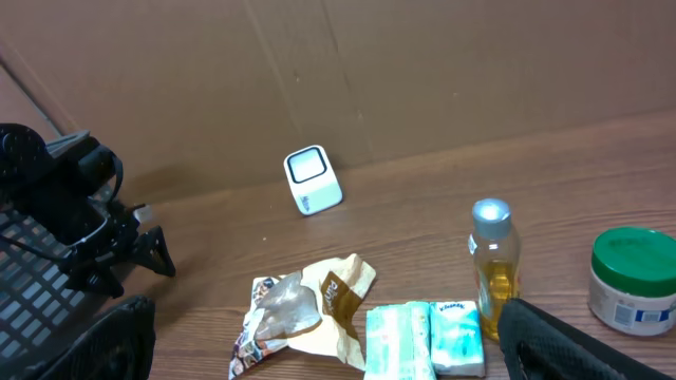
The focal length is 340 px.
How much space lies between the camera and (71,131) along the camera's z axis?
928mm

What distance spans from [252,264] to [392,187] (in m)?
0.30

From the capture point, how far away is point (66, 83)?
84.0 cm

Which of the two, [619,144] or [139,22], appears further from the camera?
[139,22]

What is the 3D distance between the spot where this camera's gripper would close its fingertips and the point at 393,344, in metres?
0.31

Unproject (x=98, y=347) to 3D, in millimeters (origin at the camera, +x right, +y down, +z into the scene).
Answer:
(-51, 34, 73)

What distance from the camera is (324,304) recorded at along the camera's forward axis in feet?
1.34

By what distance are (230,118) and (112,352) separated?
76.6 cm

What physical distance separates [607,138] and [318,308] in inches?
21.94

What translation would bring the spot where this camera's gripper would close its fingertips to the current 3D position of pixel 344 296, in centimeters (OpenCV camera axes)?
(1.3, 10.7, 35.7)

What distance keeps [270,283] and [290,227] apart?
0.545 feet

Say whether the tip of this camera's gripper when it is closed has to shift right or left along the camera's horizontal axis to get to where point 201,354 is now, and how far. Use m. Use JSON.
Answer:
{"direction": "left", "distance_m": 0.188}

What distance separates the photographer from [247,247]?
65.9 cm

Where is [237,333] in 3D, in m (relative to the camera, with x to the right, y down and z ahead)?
(-0.140, 0.208, 0.491)

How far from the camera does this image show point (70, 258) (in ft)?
1.56

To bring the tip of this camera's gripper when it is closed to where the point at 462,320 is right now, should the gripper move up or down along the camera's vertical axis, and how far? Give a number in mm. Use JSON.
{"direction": "down", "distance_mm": 108}

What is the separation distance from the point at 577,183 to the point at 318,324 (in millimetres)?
436

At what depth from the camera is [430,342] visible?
0.37 m

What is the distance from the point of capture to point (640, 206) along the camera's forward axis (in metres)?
0.44

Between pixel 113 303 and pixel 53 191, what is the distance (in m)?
0.32

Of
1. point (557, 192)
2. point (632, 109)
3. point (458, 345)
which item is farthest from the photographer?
point (632, 109)

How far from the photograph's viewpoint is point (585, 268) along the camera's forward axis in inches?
15.58

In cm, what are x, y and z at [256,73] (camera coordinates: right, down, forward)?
(-16.4, -24.0, 71.1)

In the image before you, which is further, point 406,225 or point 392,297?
point 406,225

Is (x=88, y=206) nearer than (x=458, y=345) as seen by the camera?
No

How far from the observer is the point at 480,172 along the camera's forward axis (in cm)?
61.6

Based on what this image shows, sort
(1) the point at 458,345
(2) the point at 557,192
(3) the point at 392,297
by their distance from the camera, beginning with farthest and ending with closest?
(2) the point at 557,192 → (3) the point at 392,297 → (1) the point at 458,345
